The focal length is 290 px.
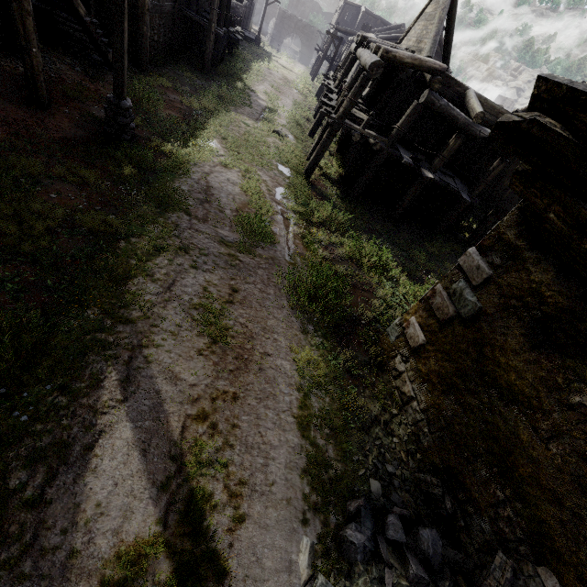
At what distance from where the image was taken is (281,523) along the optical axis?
3.58 meters

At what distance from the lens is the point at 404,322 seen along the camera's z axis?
6355mm

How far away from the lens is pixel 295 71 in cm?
3325

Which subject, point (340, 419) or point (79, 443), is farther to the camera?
point (340, 419)

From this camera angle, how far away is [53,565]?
106 inches

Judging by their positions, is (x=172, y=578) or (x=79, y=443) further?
(x=79, y=443)

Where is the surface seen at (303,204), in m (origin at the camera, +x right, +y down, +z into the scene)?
(0.37, -3.39, 11.23)

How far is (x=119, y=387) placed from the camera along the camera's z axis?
3.99 metres

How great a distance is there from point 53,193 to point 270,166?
25.5 feet

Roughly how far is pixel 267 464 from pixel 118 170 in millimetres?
8133

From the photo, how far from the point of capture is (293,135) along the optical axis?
56.3 feet

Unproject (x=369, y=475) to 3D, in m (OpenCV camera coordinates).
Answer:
(1.21, 2.90, 4.68)

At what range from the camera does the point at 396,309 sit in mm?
8688

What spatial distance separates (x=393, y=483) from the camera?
4.73 metres

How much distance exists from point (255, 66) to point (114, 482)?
1202 inches

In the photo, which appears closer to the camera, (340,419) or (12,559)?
(12,559)

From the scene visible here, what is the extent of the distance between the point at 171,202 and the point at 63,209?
2.29 m

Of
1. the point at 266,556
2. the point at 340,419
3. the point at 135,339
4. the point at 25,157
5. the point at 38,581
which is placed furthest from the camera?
the point at 25,157

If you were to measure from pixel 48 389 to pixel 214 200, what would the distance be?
6427 millimetres

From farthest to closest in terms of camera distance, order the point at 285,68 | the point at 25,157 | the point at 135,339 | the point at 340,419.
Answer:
the point at 285,68, the point at 25,157, the point at 340,419, the point at 135,339

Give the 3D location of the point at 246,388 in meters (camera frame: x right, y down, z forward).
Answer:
(-0.77, 1.54, 4.76)

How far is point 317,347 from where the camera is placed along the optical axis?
621cm

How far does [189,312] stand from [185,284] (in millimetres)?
720
